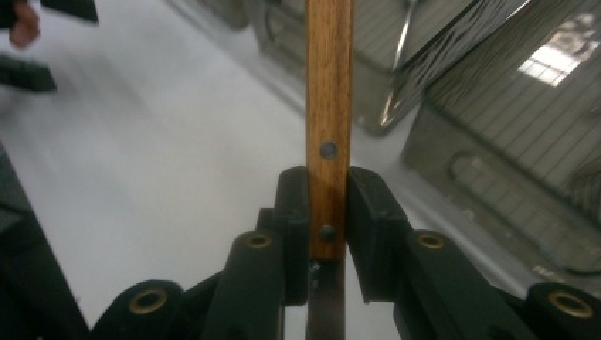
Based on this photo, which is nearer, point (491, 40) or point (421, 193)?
point (491, 40)

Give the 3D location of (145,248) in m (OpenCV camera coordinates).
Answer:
(-0.115, 0.059, 0.229)

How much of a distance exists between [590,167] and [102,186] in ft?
1.208

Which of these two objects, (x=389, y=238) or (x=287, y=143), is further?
(x=287, y=143)

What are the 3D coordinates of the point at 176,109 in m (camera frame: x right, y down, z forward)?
(-0.112, -0.055, 0.279)

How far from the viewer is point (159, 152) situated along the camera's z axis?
26.2cm

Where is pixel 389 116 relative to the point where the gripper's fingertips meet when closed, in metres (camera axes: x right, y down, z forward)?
(0.054, -0.044, 0.105)

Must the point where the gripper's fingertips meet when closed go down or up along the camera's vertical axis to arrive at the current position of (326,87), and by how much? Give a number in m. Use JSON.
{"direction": "up", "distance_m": 0.029}

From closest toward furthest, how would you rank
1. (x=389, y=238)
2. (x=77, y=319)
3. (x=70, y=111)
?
(x=389, y=238), (x=77, y=319), (x=70, y=111)

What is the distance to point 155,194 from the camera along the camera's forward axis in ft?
0.806

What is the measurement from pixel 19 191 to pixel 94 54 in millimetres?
153

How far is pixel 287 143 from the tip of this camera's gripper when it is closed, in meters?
0.143

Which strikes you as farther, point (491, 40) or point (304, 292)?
point (491, 40)

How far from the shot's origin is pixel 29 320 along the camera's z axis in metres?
0.228

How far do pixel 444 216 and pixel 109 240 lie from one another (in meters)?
0.248

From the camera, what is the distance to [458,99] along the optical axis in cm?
23.6

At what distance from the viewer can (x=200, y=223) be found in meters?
0.232

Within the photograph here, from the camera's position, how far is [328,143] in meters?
0.084

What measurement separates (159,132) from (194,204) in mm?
80

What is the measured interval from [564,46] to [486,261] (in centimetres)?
20.2

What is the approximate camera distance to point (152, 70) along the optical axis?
30.2 cm

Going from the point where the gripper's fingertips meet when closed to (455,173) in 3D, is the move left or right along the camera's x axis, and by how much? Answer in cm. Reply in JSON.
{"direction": "right", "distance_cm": 8.6}

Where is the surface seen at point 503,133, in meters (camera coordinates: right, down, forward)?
(0.153, -0.027, 0.229)

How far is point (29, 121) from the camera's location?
292 millimetres

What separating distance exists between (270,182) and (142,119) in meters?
0.137

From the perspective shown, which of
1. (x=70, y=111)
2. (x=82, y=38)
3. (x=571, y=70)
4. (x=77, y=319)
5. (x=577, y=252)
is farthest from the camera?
(x=82, y=38)

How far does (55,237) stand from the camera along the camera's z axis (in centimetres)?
24.1
